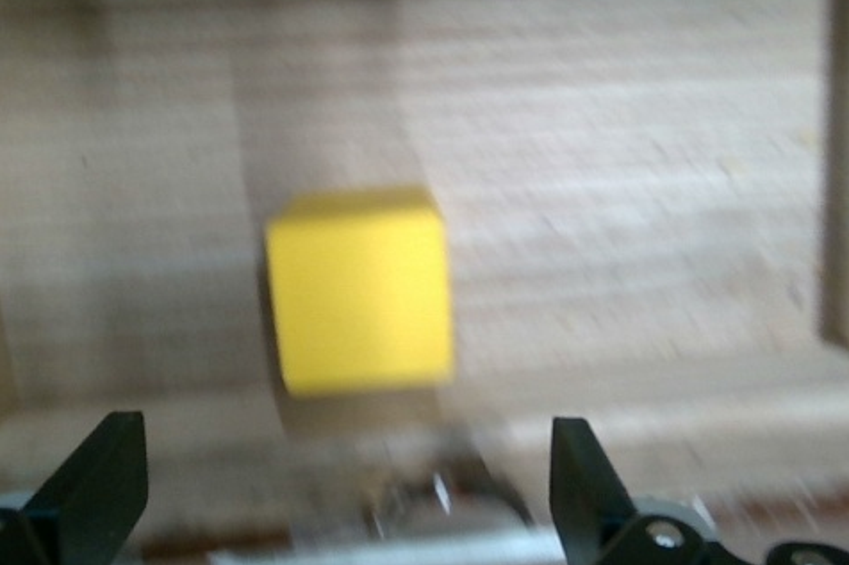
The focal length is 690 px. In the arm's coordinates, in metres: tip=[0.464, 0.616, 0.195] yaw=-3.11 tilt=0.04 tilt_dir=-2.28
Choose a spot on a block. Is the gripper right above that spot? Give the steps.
Block: pixel (361, 287)
Where the gripper would land: (358, 377)
Error right in the picture ≈ 0.001 m
Error up in the picture ≈ 0.027 m
Picture right, in the arm's axes = (cos(yaw), sin(yaw)) = (cos(-3.11), sin(-3.11)) = (-1.000, -0.032)
Picture up, in the arm's axes = (-sin(yaw), cos(yaw)) = (0.032, -1.000)
Move = error right × picture right + error up × picture up = 0.001 × (-1.000, -0.032) + 0.027 × (0.032, -1.000) = (0.000, -0.027) m
New position = tip + move = (0.464, 0.616) + (0.000, -0.027) = (0.464, 0.589) m
Length of the move = √(0.000² + (-0.027)²) = 0.027 m
Lined up (within 0.02 m)? 0.027 ≥ 0.02, so no
